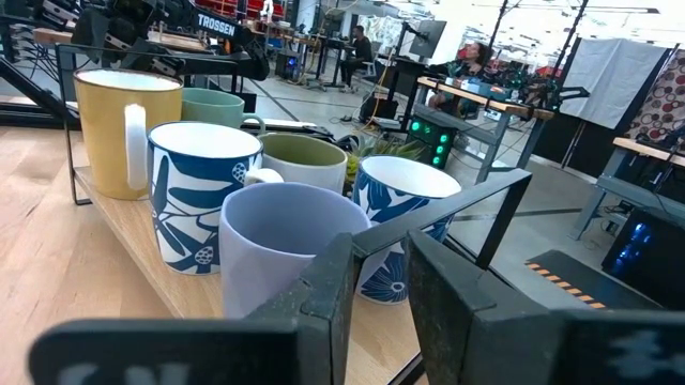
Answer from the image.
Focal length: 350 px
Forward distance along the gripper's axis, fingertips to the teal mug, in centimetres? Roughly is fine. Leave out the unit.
30

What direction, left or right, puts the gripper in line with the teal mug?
left

